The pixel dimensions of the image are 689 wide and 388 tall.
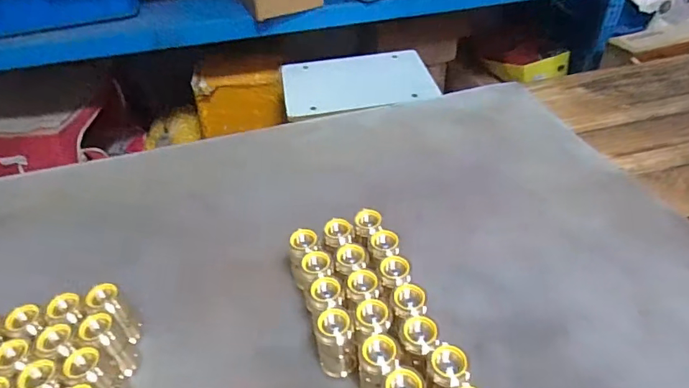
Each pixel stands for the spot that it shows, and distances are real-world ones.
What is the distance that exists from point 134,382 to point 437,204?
1.189 feet

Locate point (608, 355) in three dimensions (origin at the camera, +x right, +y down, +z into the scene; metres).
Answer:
(0.225, 0.138, 0.403)

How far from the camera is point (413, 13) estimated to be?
1.226m

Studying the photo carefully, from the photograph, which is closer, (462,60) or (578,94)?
(578,94)

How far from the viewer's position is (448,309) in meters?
0.453

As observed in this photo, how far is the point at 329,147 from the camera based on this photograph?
2.150 ft

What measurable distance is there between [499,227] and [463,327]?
13.7 centimetres

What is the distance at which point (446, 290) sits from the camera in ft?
1.557

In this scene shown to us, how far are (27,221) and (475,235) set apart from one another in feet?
1.781

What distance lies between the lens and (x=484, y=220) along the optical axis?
1.750 ft

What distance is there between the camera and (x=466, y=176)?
1.900 ft

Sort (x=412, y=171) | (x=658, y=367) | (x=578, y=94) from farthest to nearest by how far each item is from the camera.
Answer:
(x=578, y=94)
(x=412, y=171)
(x=658, y=367)

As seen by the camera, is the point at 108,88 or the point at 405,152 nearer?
the point at 405,152

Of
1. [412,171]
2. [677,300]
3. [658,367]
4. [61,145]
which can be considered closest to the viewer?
[658,367]

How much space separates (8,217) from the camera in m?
0.590

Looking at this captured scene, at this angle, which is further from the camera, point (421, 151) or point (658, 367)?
point (421, 151)

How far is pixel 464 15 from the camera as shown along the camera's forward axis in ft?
5.364

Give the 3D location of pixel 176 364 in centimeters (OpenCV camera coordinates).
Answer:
(-15.5, 15.7, 43.4)

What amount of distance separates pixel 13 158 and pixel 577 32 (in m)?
1.668

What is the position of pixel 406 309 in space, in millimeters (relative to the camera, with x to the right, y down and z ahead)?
(51, 96, 391)

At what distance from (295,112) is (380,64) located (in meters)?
0.252

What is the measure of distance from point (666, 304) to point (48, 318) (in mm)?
551

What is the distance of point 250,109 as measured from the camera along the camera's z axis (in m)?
1.359
